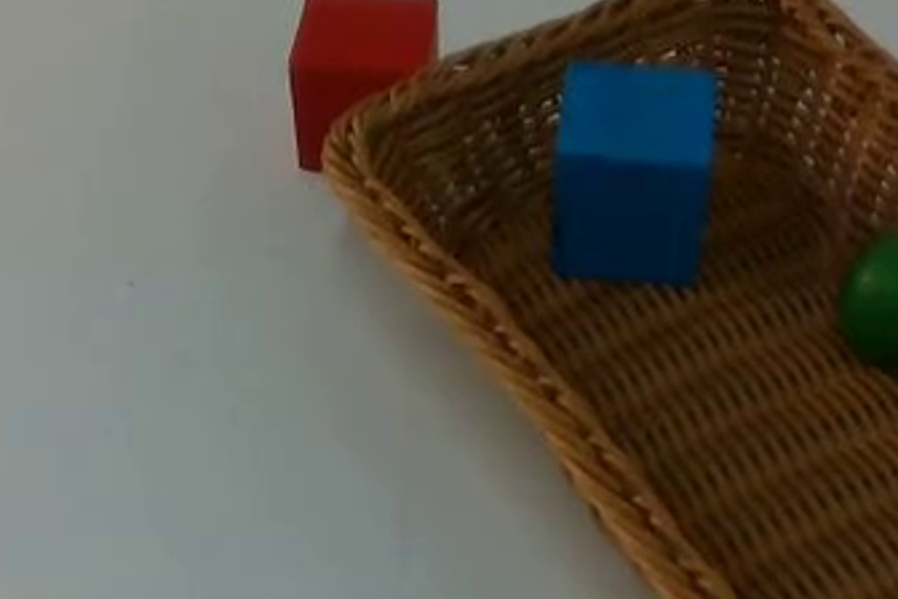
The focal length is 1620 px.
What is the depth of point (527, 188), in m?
0.578
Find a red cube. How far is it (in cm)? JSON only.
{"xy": [362, 70], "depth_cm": 57.7}
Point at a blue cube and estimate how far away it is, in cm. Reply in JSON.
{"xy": [634, 169], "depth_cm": 51.3}
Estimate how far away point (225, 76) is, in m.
0.653
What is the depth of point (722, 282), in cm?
55.2
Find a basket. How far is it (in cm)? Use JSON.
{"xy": [530, 399], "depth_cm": 45.4}
